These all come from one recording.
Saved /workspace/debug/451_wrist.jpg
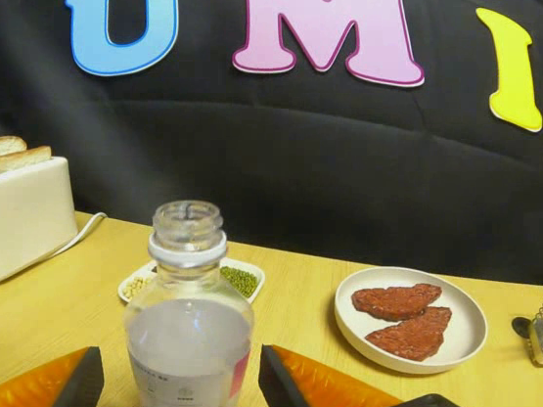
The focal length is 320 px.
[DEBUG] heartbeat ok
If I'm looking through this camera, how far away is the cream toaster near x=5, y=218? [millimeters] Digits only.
307
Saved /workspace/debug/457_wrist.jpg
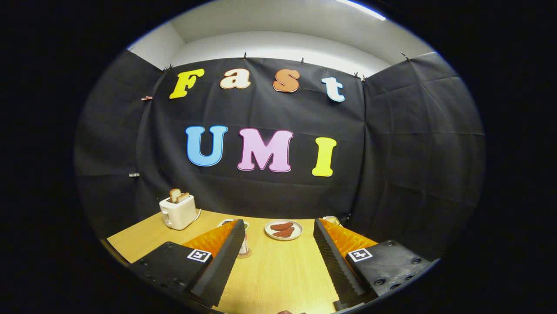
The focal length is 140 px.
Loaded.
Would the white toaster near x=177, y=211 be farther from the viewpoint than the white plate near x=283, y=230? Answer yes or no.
No.
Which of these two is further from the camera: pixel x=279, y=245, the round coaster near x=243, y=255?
pixel x=279, y=245
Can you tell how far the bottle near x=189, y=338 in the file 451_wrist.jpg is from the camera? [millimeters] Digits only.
105
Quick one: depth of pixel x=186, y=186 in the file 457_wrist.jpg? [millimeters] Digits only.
838
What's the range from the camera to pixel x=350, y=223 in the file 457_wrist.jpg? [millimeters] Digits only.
1016
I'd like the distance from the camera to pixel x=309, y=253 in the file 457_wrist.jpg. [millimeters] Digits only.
473
